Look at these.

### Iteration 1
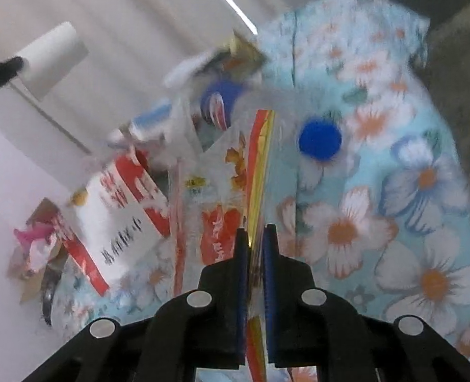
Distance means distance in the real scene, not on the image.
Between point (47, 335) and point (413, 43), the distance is 2.015 metres.
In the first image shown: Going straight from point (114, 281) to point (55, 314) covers 0.205 metres.

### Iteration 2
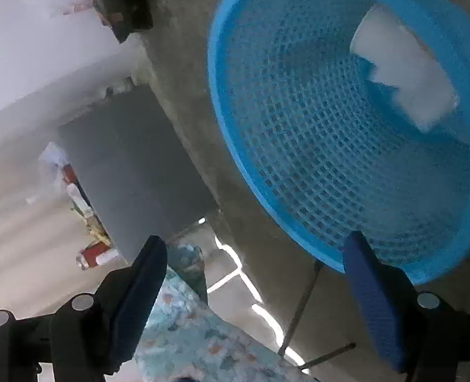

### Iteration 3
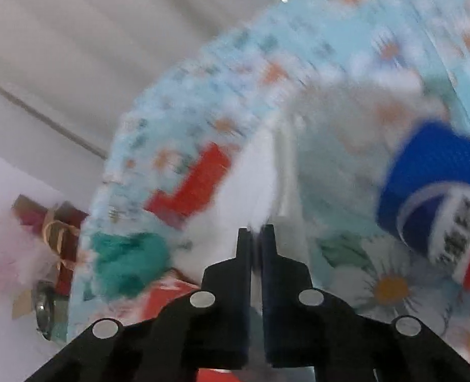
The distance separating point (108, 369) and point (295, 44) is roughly 0.301 metres.
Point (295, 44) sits 0.280 metres from the camera.

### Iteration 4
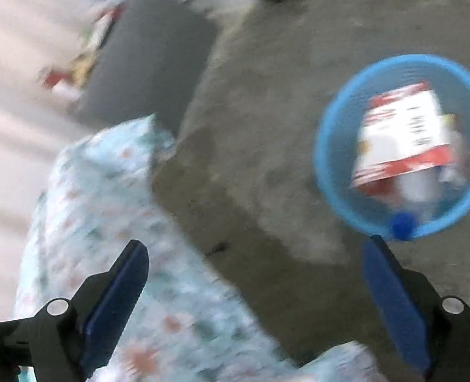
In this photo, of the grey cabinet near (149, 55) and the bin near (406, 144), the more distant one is the grey cabinet.
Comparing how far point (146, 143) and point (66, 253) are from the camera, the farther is point (146, 143).
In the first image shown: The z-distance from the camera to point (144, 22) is 1.152 metres.
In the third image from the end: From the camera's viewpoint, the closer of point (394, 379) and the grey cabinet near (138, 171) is point (394, 379).
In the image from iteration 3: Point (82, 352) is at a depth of 0.061 metres.
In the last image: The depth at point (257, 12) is 1.034 metres.
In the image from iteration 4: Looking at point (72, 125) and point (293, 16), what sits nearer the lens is point (293, 16).
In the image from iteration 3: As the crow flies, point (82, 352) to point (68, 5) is 1.164 metres.
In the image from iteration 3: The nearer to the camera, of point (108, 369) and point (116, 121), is point (108, 369).
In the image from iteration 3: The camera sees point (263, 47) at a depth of 0.317 metres.
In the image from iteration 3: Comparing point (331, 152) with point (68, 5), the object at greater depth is point (68, 5).
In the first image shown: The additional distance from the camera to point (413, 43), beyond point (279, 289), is 0.408 metres.
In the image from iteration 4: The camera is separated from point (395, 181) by 0.352 metres.
